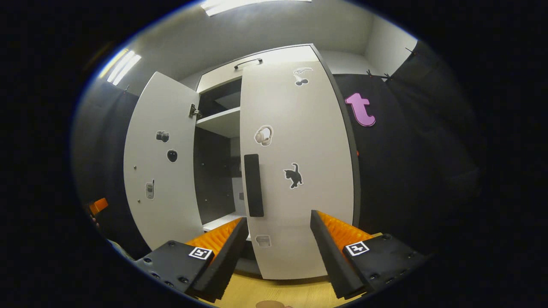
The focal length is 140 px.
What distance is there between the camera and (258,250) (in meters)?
0.282

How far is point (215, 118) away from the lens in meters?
0.446

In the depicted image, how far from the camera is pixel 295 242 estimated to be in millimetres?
262

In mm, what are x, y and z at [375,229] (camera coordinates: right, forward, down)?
(679, 606, 551)

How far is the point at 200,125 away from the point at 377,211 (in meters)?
1.104

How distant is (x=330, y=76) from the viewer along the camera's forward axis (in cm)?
29.7

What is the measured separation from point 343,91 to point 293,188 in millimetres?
870

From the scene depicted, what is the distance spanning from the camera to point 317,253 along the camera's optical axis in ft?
0.802

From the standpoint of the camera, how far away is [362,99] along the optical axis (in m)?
0.717

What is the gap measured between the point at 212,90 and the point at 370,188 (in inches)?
39.31

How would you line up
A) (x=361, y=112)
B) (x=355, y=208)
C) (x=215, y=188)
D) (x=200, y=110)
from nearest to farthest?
(x=355, y=208), (x=200, y=110), (x=215, y=188), (x=361, y=112)

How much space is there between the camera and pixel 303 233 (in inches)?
10.27

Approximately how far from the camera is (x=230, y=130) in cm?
60.7

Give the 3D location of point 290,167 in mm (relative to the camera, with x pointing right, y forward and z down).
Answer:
(33, 290, 26)

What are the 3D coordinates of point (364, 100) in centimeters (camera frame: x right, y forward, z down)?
(61.1, 71.3, -43.7)

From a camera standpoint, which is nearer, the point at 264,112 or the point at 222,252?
the point at 222,252

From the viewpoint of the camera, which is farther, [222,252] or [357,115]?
[357,115]

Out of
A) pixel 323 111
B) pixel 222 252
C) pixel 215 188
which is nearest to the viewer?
pixel 222 252

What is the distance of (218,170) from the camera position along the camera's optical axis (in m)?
0.602

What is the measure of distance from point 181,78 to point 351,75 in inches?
102.53

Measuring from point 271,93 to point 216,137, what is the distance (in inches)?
15.64

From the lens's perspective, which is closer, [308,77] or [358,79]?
[308,77]

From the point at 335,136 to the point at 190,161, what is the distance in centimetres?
46.8
